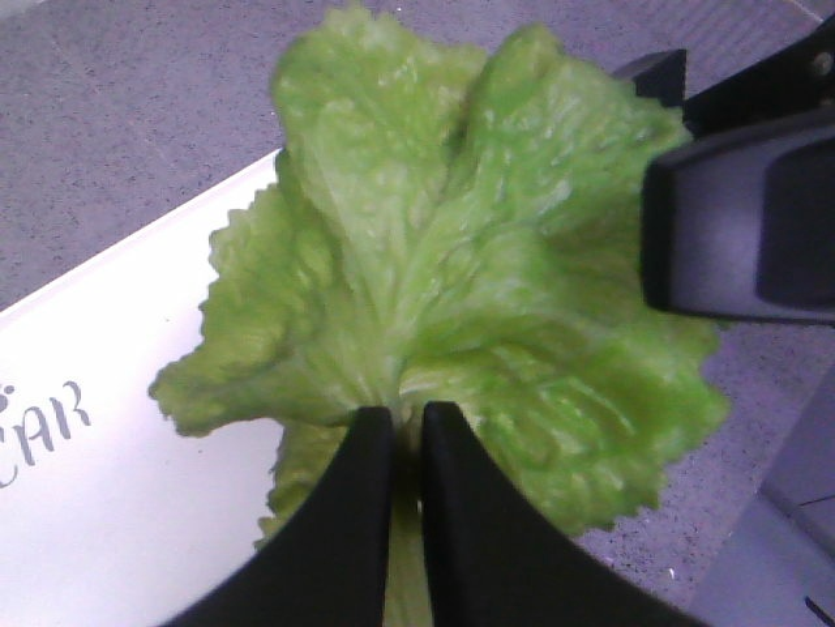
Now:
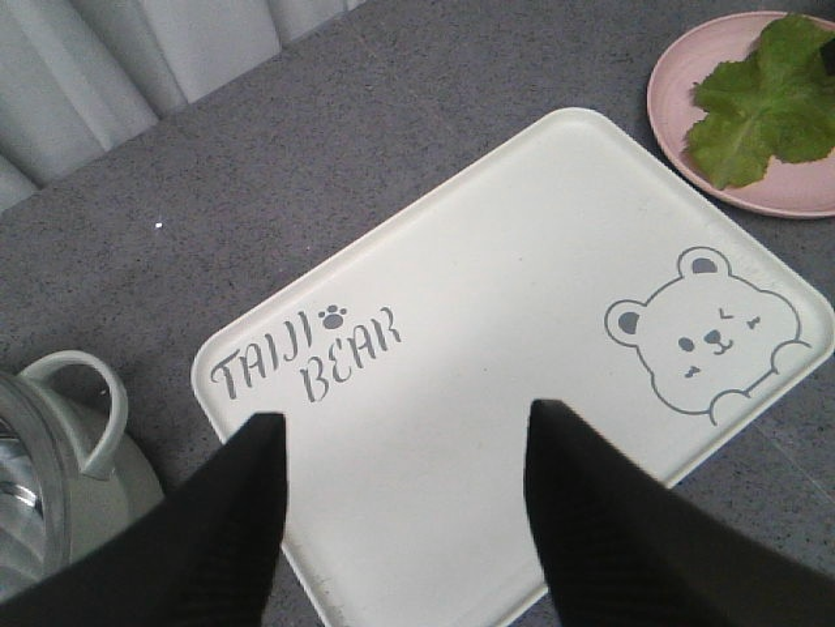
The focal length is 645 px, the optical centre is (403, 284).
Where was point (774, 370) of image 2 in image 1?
hidden
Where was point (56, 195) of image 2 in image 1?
out of view
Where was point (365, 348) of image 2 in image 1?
[40, 437]
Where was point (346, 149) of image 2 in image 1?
[24, 174]
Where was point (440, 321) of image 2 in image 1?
[144, 395]
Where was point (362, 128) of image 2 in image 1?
[47, 149]
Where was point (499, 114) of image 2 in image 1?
[223, 144]
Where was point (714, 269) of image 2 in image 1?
hidden
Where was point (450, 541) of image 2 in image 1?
out of view
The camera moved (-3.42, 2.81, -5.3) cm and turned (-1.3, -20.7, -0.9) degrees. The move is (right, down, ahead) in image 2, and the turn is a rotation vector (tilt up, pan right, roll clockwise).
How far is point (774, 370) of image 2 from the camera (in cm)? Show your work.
Same point in image 1: hidden, so can't triangulate
Depth ≈ 42.1 cm
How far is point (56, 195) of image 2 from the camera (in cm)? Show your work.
Same point in image 1: out of view, so can't triangulate
Depth ≈ 56.9 cm
